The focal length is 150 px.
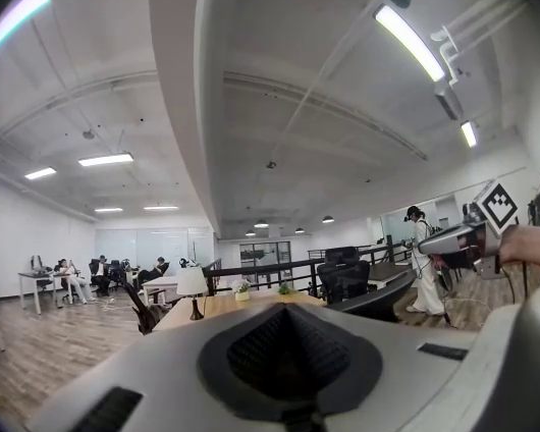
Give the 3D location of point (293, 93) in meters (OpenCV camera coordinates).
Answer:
(0.322, -1.753, 1.871)

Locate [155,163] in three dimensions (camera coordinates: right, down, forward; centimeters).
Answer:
(-292.9, -138.6, 337.5)

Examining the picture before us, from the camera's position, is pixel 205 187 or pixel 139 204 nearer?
pixel 205 187

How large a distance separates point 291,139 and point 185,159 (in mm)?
2375

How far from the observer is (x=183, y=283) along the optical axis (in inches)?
34.06

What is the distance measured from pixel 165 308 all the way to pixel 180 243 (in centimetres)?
402.5

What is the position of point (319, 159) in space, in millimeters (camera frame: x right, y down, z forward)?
(1283, -1502, 3834)

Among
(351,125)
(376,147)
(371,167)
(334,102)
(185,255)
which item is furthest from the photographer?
(185,255)

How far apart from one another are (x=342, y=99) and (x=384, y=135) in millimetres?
1381

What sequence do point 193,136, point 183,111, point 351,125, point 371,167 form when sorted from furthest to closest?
point 371,167, point 351,125, point 193,136, point 183,111

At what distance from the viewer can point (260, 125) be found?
2709 mm

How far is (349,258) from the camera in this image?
1317 millimetres

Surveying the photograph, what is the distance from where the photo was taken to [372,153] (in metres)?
3.518

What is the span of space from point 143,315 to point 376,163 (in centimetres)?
593.2

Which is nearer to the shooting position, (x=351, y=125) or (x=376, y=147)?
(x=351, y=125)

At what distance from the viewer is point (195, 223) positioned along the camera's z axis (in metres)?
5.288

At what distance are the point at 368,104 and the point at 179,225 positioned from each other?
241.88 inches

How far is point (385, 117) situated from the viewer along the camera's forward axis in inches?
85.52

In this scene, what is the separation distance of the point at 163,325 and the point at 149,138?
342.7 centimetres

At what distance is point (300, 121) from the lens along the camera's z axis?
2.630 m

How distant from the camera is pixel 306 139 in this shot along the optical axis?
3.113 metres

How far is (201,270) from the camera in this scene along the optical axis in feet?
3.286

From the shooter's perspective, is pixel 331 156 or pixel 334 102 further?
pixel 331 156
